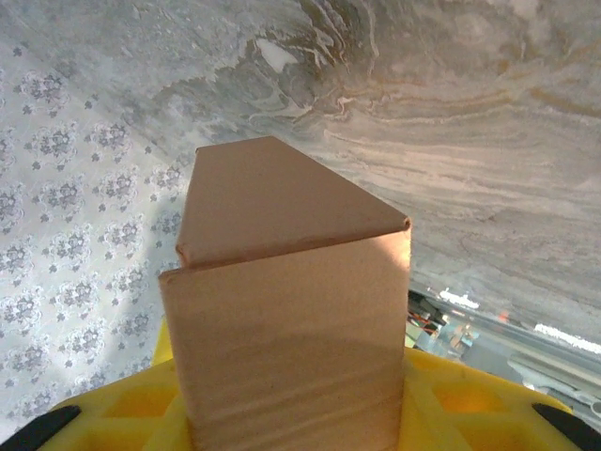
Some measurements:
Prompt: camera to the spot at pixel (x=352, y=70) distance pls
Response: 14.0cm

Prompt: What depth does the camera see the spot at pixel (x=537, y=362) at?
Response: 34.5cm

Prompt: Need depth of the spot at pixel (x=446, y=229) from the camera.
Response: 21.9cm

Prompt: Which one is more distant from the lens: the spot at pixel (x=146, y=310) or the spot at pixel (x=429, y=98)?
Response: The spot at pixel (x=146, y=310)

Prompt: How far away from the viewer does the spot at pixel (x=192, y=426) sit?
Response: 6.2cm

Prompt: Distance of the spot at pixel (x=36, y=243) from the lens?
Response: 60.5cm

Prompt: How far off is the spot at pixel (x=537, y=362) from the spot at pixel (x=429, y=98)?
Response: 33.0cm

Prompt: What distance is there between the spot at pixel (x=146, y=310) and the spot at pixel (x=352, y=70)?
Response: 67.3cm

